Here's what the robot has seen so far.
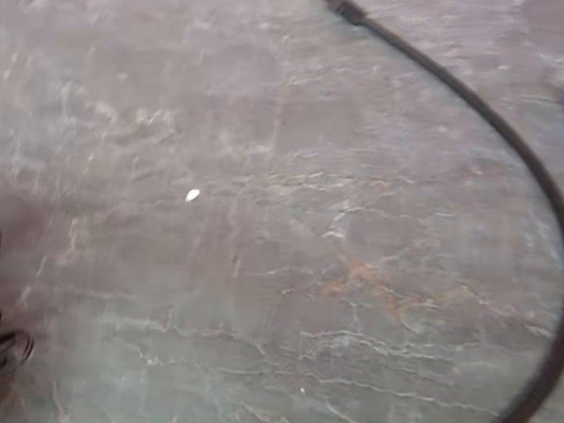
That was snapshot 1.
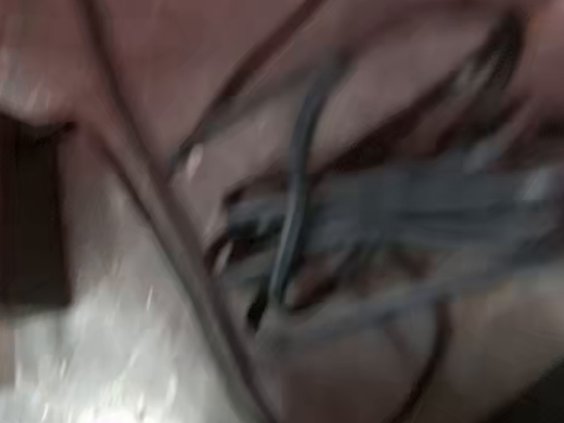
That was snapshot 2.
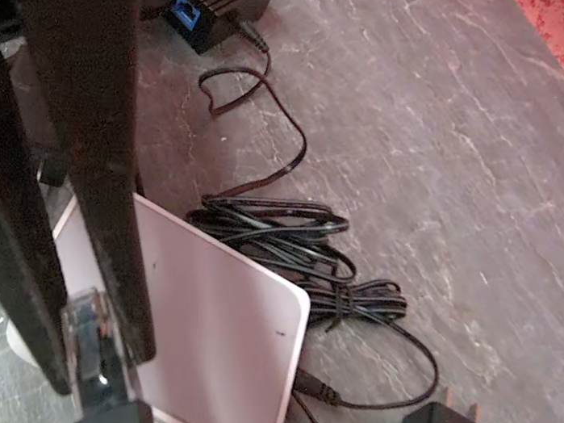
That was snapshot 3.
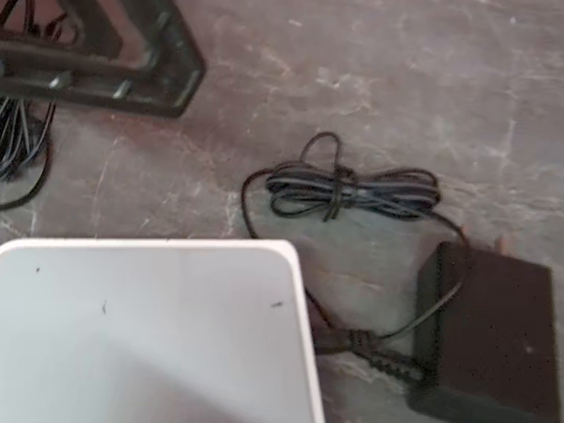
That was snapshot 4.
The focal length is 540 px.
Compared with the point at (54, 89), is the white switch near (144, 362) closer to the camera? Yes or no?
no
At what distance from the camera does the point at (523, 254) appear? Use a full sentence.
The camera is separated from the point at (523, 254) by 24.3 cm.
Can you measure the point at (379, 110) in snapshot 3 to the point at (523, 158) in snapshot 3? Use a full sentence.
Measured point to point, the point at (379, 110) in snapshot 3 and the point at (523, 158) in snapshot 3 are 11.3 cm apart.
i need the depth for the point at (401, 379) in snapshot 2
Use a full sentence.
The point at (401, 379) in snapshot 2 lies at roughly 10.7 cm from the camera.
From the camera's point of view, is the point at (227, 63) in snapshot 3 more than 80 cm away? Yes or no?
no
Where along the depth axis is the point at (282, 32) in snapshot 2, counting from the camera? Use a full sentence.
The scene depth at the point at (282, 32) in snapshot 2 is 12.5 cm.
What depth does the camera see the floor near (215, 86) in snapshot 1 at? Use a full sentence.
Looking through the camera, the floor near (215, 86) in snapshot 1 is about 34.8 cm away.
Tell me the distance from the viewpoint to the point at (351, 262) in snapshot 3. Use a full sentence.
In camera coordinates, the point at (351, 262) in snapshot 3 has a depth of 28.4 cm.
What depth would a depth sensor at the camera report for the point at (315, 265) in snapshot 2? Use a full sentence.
The camera sees the point at (315, 265) in snapshot 2 at a depth of 11.4 cm.
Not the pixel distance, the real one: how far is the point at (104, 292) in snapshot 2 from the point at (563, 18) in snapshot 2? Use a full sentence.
Measured point to point, the point at (104, 292) in snapshot 2 and the point at (563, 18) in snapshot 2 are 10.6 cm apart.
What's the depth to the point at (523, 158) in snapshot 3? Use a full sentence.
The z-distance from the camera to the point at (523, 158) in snapshot 3 is 42.0 cm.
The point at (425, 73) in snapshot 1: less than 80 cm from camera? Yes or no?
yes
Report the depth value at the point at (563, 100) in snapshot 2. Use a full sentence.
As far as I can tell, the point at (563, 100) in snapshot 2 is 10.6 cm from the camera.
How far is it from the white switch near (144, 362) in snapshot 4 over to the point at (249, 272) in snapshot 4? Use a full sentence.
The white switch near (144, 362) in snapshot 4 and the point at (249, 272) in snapshot 4 are 4.5 cm apart.
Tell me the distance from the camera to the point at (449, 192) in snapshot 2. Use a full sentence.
The distance between the lens and the point at (449, 192) in snapshot 2 is 10.9 cm.
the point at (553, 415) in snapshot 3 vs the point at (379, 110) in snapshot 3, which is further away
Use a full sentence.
Comparing the point at (553, 415) in snapshot 3 with the point at (379, 110) in snapshot 3, the object at greater depth is the point at (379, 110) in snapshot 3.
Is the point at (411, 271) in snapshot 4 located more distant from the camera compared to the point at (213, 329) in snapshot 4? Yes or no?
yes
